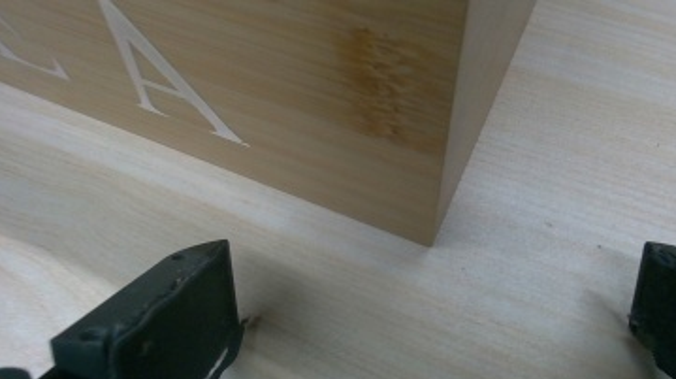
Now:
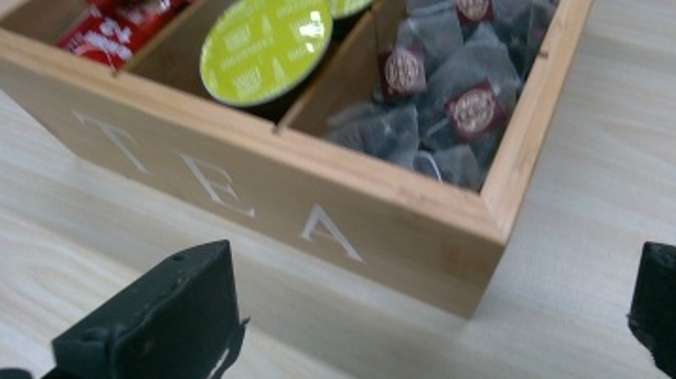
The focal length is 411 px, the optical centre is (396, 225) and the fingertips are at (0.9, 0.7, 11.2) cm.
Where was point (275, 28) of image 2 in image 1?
out of view
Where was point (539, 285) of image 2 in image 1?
[546, 192]
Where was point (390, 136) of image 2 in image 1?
out of view
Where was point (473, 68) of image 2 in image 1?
out of view
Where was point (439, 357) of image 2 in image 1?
[378, 306]
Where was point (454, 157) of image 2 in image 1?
out of view
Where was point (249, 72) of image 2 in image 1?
out of view
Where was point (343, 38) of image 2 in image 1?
out of view
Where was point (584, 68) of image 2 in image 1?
out of view
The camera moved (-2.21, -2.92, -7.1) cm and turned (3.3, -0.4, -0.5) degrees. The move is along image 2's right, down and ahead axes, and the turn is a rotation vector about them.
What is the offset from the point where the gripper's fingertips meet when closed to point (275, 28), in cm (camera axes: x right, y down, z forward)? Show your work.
In image 1: out of view, so can't triangulate
Estimated depth ≈ 14.7 cm
Right of the camera = (x - centre x) · depth / focal length = (275 - 396) · 14.7 / 411 = -4.3 cm
Down from the camera = (y - centre y) · depth / focal length = (28 - 225) · 14.7 / 411 = -7.0 cm
Offset = (right, down, depth) - fingertips = (-4.3, -7.0, 14.7) - (0.9, 0.7, 11.2) = (-5.2, -7.7, 3.5) cm
Between the fingers? no
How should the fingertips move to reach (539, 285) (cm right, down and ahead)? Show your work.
In image 1: (546, 192)
Lens distortion: small
Corrected for the turn = (546, 192) rotated by (-3.3, 0.4, 0.5) degrees = (549, 217)
Parallax in y = 217 - 285 = -68 px
Pixels from centre = 217 - 225 = -8 px
Depth = (focal length · move down - pixels from centre · move ahead) / parallax = (411 · (-2.92) - (-8) · (-7.1)) / (-68) = (-1200.12 - 56.8) / (-68) = -1256.92 / (-68) = 18.5 cm
Right of the camera = (x - centre x) · depth / focal length = (539 - 396) · 18.5 / 411 = 6.4 cm
Down from the camera = (y - centre y) · depth / focal length = (285 - 225) · 18.5 / 411 = 2.7 cm
Offset = (right, down, depth) - fingertips = (6.4, 2.7, 18.5) - (0.9, 0.7, 11.2) = (5.5, 2.0, 7.3) cm
Between the fingers? no
